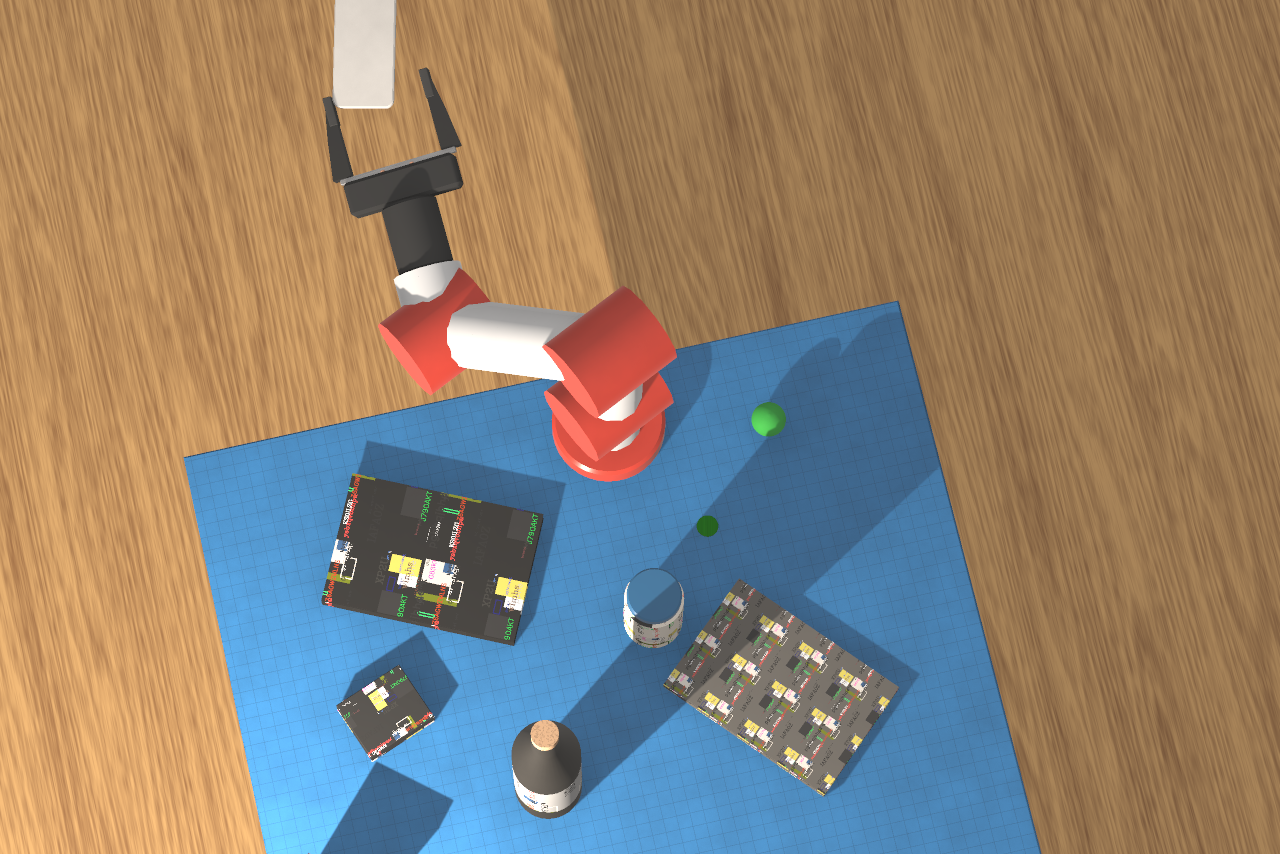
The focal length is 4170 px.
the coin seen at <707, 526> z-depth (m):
4.8
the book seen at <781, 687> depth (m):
4.7
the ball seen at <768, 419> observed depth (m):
4.8
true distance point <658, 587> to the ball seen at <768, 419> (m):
0.3
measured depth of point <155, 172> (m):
5.8
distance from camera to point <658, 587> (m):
4.6
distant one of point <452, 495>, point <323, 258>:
point <323, 258>
